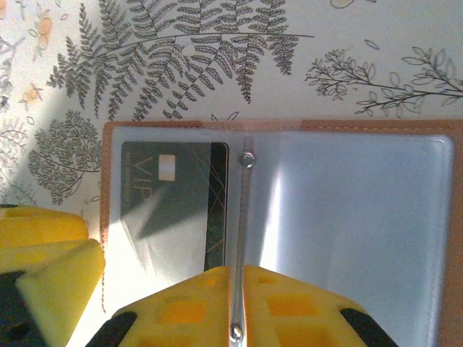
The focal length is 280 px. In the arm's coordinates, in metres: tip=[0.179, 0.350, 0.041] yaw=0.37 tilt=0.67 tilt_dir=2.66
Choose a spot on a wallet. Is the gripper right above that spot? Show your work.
Wallet: at (343, 206)
Where the gripper would land: (262, 263)
Error right in the image ≈ 0.032 m
Error up in the image ≈ 0.023 m
Image right, in the arm's axes = (cos(yaw), sin(yaw)) = (cos(0.37), sin(0.37)) = (0.932, 0.362)
Image up, in the arm's axes = (-sin(yaw), cos(yaw)) = (-0.362, 0.932)
Move = error right × image right + error up × image up = 0.032 × (0.932, 0.362) + 0.023 × (-0.362, 0.932) = (0.021, 0.033) m
Target = tip + move = (0.179, 0.350) + (0.021, 0.033) = (0.200, 0.383) m
Length of the move = √(0.021² + 0.033²) = 0.039 m
Lined up (within 0.02 m)? 0.039 ≥ 0.02, so no
